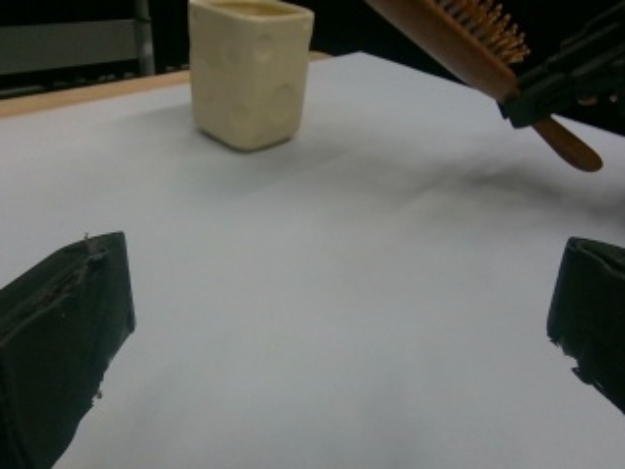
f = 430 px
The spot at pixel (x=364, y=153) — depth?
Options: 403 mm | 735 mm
403 mm
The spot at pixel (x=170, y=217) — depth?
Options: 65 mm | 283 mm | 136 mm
283 mm
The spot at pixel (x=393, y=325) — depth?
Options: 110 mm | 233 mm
233 mm
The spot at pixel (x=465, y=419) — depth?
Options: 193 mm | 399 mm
193 mm
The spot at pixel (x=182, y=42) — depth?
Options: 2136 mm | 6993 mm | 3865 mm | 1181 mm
2136 mm
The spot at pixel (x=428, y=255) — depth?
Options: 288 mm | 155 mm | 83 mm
288 mm
